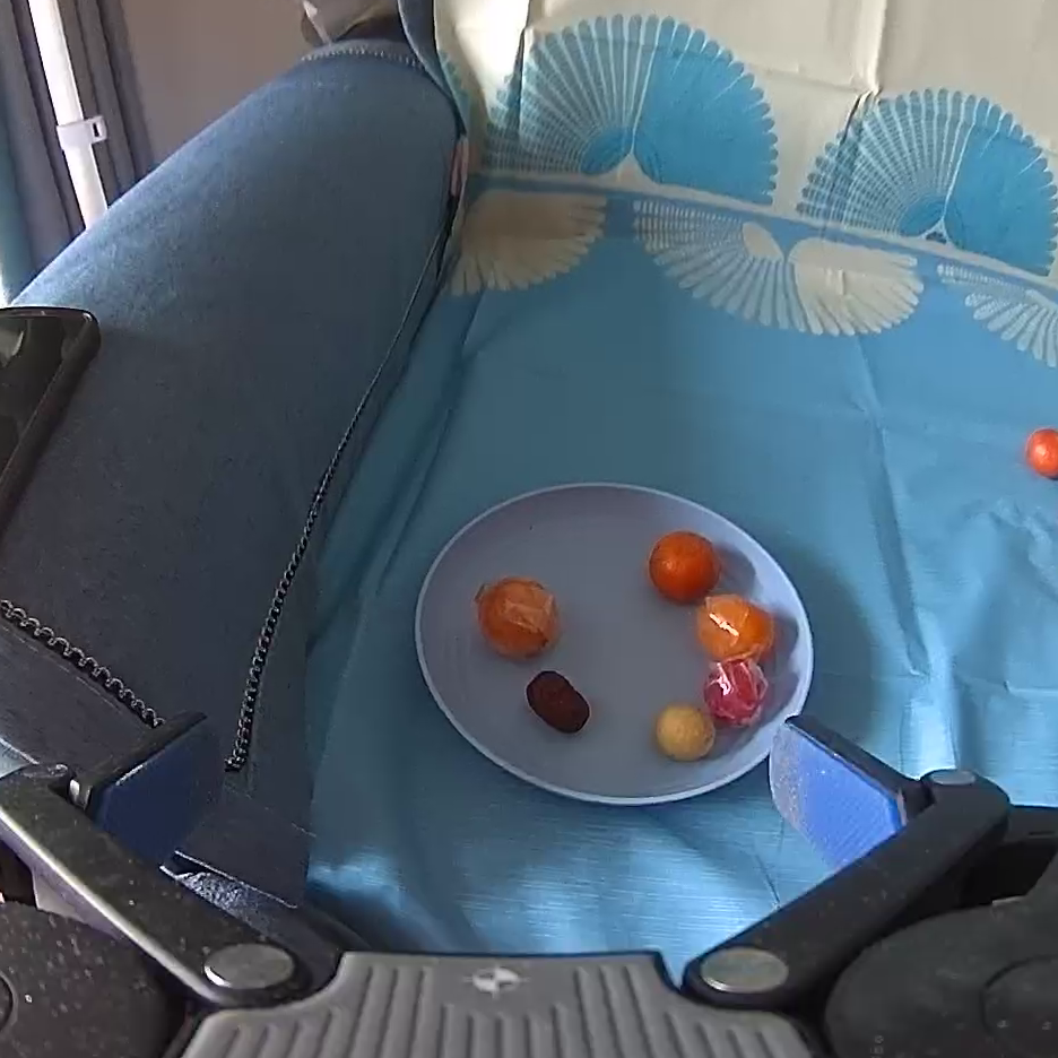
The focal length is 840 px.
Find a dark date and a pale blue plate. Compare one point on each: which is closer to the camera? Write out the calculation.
Dark date: pixel (557, 702), depth ≈ 37.5 cm
Pale blue plate: pixel (612, 631), depth ≈ 41.9 cm
Compare the depths: 37.5 < 41.9
Closer to the camera: dark date
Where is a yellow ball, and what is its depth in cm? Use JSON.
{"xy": [685, 733], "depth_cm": 36.0}
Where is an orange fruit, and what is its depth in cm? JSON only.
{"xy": [1049, 451], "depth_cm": 50.2}
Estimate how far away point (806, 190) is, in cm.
67.9
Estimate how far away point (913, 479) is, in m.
0.513
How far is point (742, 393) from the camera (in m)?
0.570
